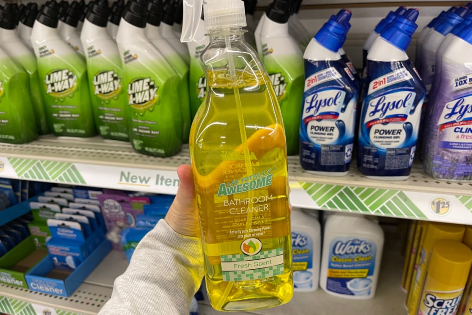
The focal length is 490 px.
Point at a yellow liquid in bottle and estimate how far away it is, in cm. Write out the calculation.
Location: (243, 192)
Endpoints: (237, 71), (250, 309)
Span in pixels = sqrt((250 - 237)^2 + (309 - 71)^2) = 238 px
Physical span ≈ 24.9 cm
Distance = focal length * physical span / span in pixels = 490 * 24.9 / 238 = 51.3 cm
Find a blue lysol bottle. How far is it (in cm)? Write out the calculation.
Location: (391, 104)
Endpoints: (384, 179), (398, 16)
Span in pixels = sqrt((398 - 384)^2 + (179 - 16)^2) = 164 px
Physical span ≈ 20.7 cm
Distance = focal length * physical span / span in pixels = 490 * 20.7 / 164 = 61.8 cm
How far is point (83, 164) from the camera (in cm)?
75.9
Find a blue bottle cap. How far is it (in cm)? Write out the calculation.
Location: (401, 29)
Endpoints: (391, 43), (416, 8)
Span in pixels = sqrt((416 - 391)^2 + (43 - 8)^2) = 43 px
Physical span ≈ 5.2 cm
Distance = focal length * physical span / span in pixels = 490 * 5.2 / 43 = 59.3 cm
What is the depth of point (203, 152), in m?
0.51
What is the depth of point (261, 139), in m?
0.50
